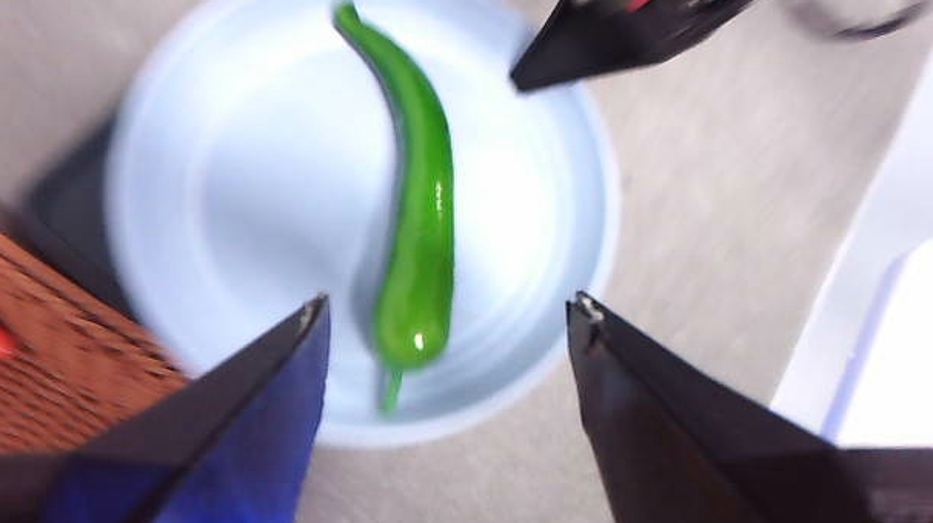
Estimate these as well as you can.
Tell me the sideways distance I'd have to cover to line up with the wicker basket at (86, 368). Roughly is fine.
171 mm to the left
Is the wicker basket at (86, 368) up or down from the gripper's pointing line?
down
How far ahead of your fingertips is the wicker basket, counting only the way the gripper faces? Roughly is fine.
162 mm
